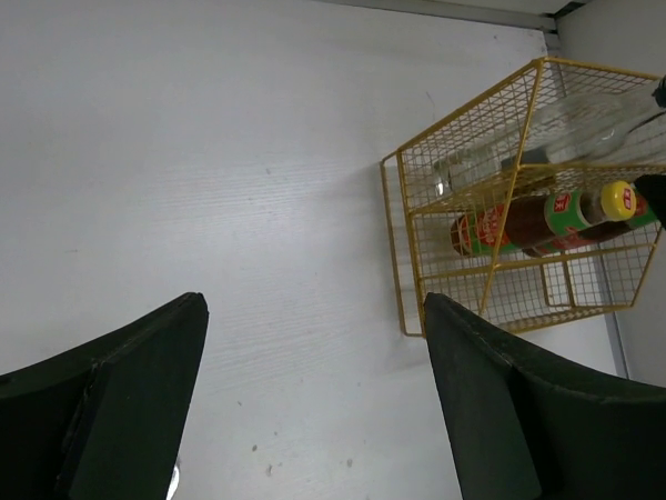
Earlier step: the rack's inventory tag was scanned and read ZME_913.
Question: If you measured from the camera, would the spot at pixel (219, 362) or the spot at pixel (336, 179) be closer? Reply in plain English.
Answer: Closer: the spot at pixel (219, 362)

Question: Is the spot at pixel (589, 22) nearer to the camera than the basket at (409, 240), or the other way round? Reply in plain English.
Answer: The basket at (409, 240) is nearer.

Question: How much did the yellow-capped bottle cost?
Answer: I can't tell what the bottle cost from this photo.

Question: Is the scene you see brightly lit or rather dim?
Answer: The scene is rather dim, with soft, greyish lighting.

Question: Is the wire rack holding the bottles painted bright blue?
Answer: No, the wire rack is a gold or yellow colour, not blue.

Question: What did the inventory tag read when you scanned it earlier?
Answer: The inventory tag read ZME_913.

